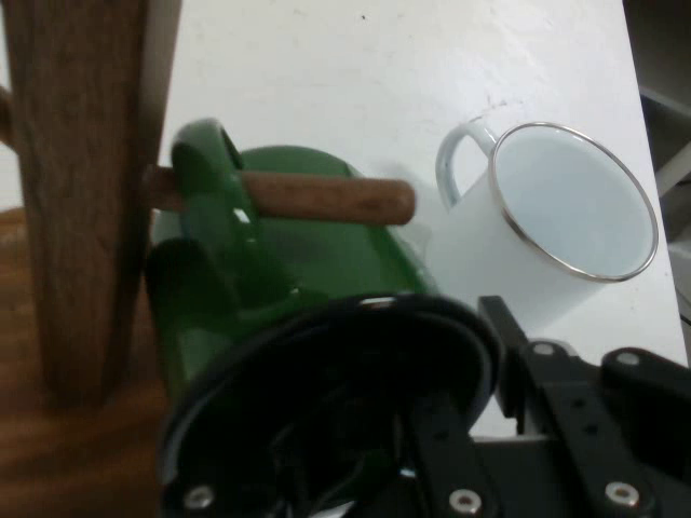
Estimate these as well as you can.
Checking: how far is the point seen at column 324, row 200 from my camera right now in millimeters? approximately 123 mm
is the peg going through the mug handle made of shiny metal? no, that peg looks like brown wood.
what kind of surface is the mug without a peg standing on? it's on a plain white tabletop.
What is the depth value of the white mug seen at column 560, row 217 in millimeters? approximately 328 mm
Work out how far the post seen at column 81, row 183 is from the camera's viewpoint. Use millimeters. approximately 124 mm
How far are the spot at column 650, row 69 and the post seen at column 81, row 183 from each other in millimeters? approximately 1318 mm
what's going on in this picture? a black gripper is by a green mug whose handle is looped over a wooden peg, with another mug standing nearby.
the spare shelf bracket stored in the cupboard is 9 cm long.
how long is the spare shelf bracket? the spare shelf bracket is 9 cm long.
